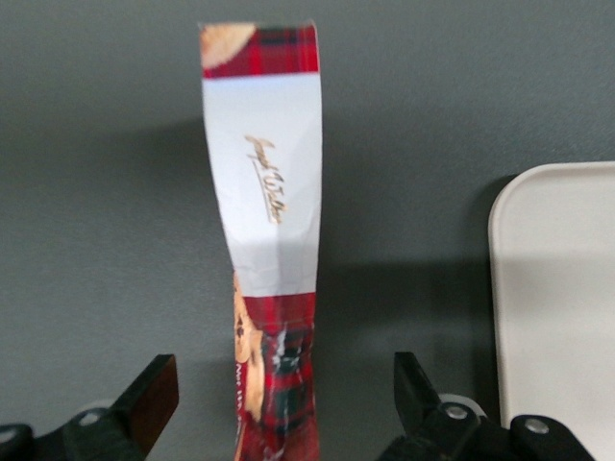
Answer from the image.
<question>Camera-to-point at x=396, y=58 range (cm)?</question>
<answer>around 20.8 centimetres</answer>
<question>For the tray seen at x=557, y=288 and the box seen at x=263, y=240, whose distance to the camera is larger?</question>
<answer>the tray</answer>
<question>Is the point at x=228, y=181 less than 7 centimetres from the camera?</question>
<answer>no</answer>
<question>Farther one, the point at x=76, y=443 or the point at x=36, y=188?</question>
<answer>the point at x=36, y=188</answer>
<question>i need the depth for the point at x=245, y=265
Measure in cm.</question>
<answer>around 10.8 centimetres</answer>
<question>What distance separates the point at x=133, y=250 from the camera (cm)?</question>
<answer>around 20.1 centimetres</answer>
